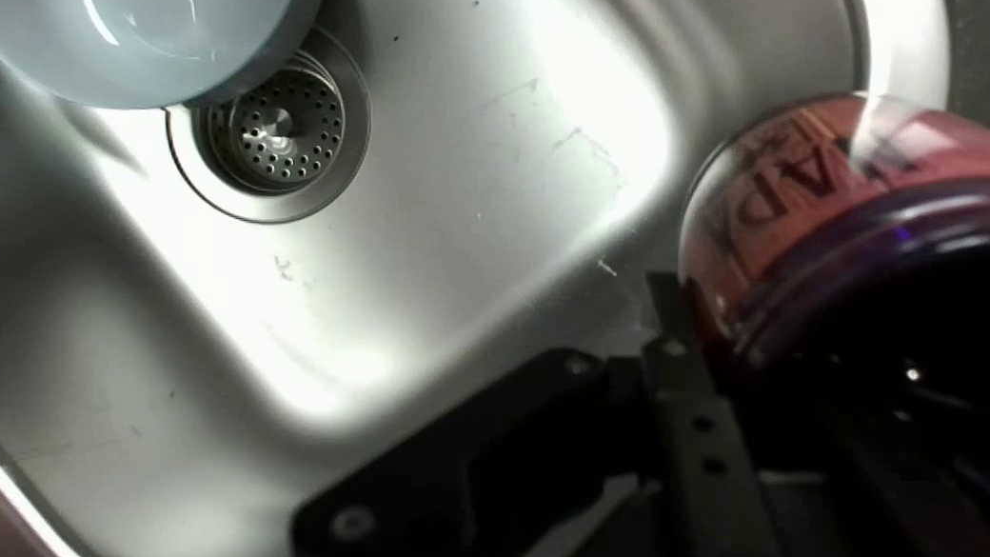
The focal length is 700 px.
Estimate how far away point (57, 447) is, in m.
0.292
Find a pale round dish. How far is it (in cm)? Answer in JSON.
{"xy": [144, 9], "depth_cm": 39.7}
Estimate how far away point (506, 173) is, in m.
0.393
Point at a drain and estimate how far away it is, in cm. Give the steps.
Pixel: (267, 148)
Endpoints: (192, 187), (365, 93)
Apparent size = sqrt((365 - 192)^2 + (187 - 93)^2) = 197 px
Actual size ≈ 11.5 cm
Distance = focal length * actual size / apparent size = 700 * 11.5 / 197 = 40.9 cm
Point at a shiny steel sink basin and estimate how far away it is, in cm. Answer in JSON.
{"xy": [194, 352], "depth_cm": 39.5}
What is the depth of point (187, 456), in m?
0.342
